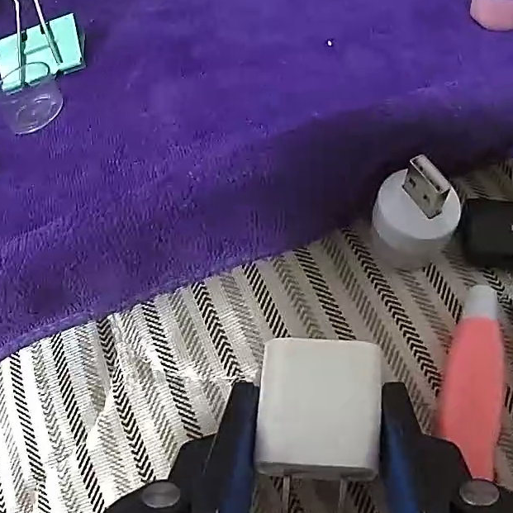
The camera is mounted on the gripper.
<question>More than 0.01 metres wide: is that true of the white plug adapter at (318, 412)? Return a boolean.</question>
<answer>true</answer>
<question>What depth would a depth sensor at the camera report for the white plug adapter at (318, 412)?</question>
<answer>~0.10 metres</answer>
